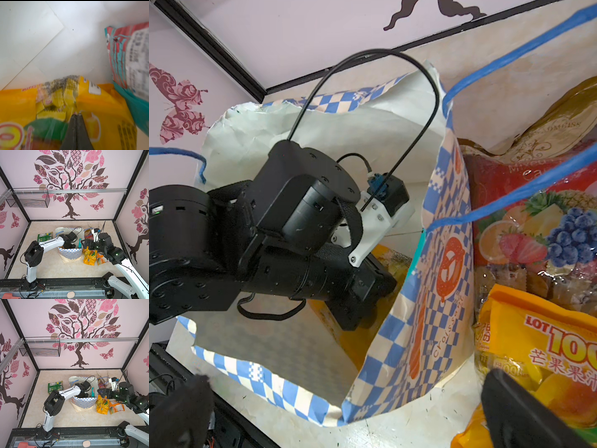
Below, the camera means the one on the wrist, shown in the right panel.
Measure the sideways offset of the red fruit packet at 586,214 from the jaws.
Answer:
right: 231 millimeters
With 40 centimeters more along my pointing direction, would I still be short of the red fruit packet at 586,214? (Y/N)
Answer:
N
